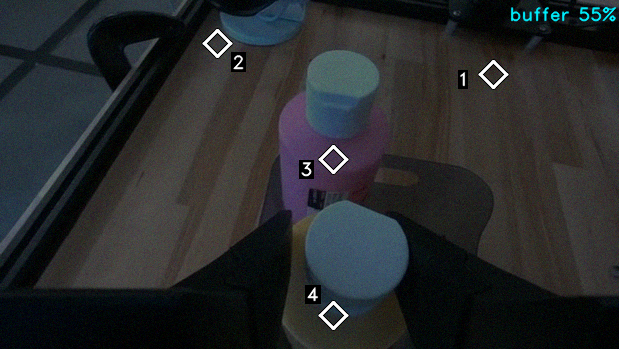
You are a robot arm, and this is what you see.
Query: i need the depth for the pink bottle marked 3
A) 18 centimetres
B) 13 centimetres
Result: B
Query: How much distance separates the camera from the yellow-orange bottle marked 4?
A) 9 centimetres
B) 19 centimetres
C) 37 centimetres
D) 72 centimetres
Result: A
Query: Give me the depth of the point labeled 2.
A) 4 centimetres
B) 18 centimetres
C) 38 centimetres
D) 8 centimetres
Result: C
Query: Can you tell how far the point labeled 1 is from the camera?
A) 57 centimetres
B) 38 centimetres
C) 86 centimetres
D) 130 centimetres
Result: B
